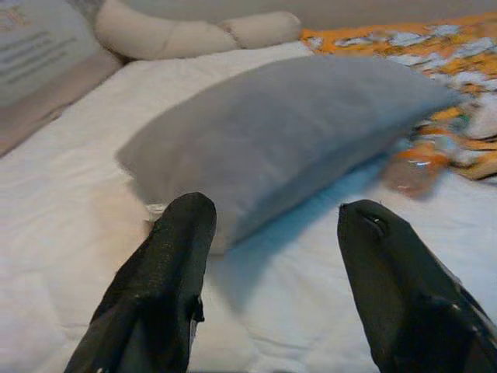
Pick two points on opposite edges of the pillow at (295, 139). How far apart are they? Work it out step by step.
True size ≈ 17.6 cm
Endpoints: (250, 69), (325, 186)
Size in the image = √((325 − 250)² + (186 − 69)²) = 139 px
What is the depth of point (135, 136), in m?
0.40
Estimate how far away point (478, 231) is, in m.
0.35
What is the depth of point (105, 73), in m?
1.01
